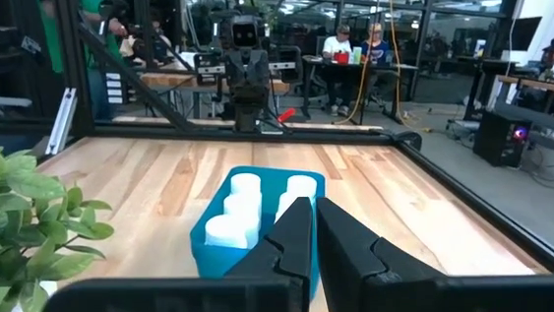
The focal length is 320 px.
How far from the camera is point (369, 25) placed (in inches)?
173.48

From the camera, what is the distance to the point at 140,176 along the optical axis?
0.555 metres

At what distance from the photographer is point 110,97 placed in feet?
5.685

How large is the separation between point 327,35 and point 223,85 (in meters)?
4.180

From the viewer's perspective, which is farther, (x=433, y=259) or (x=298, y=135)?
(x=298, y=135)

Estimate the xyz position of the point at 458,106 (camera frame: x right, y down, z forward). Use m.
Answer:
(2.924, -0.793, 5.015)

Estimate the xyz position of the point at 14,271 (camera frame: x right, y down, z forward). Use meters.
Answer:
(-0.162, 0.071, 0.200)

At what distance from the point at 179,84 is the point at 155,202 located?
4.280 feet

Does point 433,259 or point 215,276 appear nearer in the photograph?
point 215,276

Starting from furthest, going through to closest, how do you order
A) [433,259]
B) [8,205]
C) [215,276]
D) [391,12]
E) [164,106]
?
[391,12], [164,106], [433,259], [215,276], [8,205]

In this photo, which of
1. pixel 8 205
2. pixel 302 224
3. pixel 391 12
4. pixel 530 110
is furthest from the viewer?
pixel 391 12

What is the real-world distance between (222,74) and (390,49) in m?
4.429

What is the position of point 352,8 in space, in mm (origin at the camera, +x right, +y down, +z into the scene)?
(1043, -2023, 4338)

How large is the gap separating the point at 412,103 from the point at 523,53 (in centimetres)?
175.9

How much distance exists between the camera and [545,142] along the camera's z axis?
301.4cm

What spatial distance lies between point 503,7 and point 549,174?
273.5cm

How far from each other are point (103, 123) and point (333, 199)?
575mm

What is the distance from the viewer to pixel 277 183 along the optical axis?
1.462 feet

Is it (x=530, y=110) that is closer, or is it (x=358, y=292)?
(x=358, y=292)

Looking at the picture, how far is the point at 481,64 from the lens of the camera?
3577 mm

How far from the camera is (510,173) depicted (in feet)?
9.793

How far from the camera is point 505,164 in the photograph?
313.8 cm

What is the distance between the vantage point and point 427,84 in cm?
483.0
